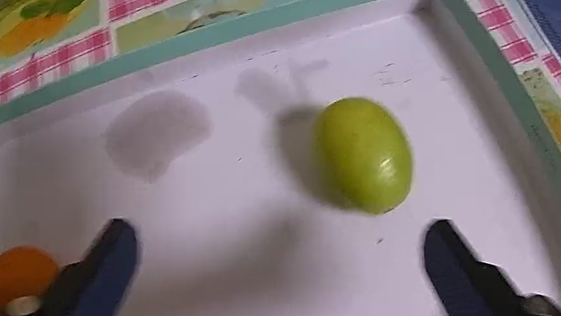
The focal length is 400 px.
What's the grasp width for the green fruit at pixel 364,149? Give it in mm. A rough figure will do. Answer: 35 millimetres
How long does the green fruit at pixel 364,149 measure from end to end? Give it in mm. A rough figure will do. Answer: 50 millimetres
The green fruit at pixel 364,149 is how far from the orange at pixel 23,269? Give it in mm. A rough figure will do. Answer: 160 millimetres
